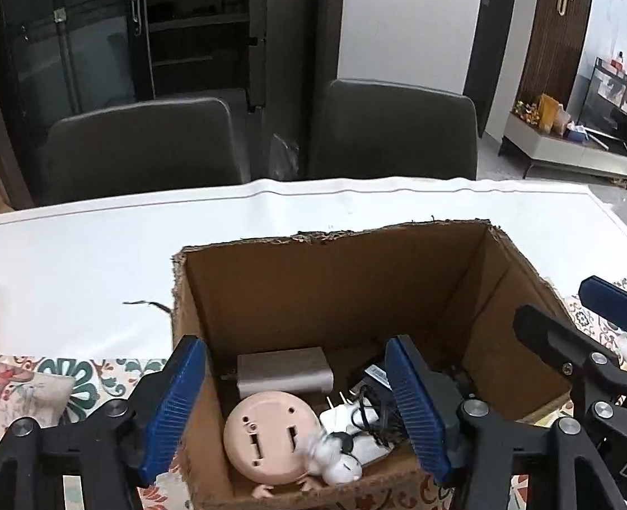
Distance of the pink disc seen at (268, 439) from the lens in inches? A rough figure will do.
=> 8
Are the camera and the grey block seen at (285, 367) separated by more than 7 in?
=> Yes
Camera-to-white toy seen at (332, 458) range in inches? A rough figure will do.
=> 8
